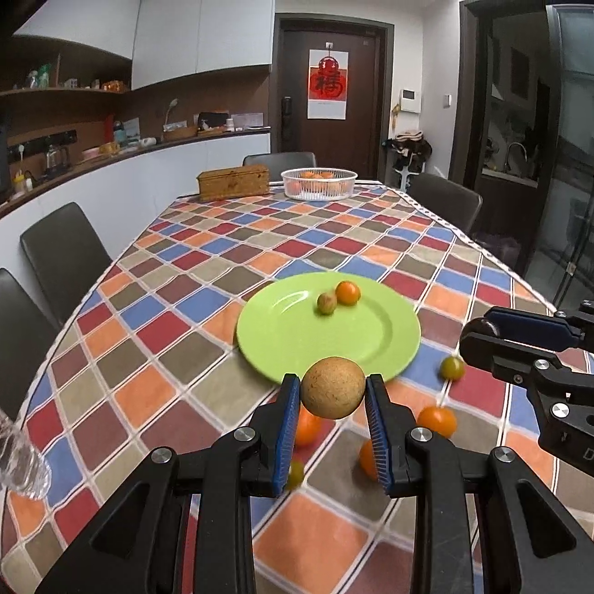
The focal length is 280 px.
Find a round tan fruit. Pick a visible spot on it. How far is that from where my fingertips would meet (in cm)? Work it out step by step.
Where the fingertips would meet: at (331, 384), depth ≈ 13.1 cm
Round tan fruit: at (332, 388), depth ≈ 10.6 cm
Forward = object depth - fingertip depth = 10.6 - 13.1 = -2.5 cm
Right of the fingertips ≈ 0.0 cm
Down from the fingertips ≈ -0.5 cm
Distance = √(forward² + right² + down²) = √((-2.5)² + 0.0² + (-0.5)²) = 2.5 cm
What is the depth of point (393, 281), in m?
0.453
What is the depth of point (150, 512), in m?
0.043
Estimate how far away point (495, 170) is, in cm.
192.6
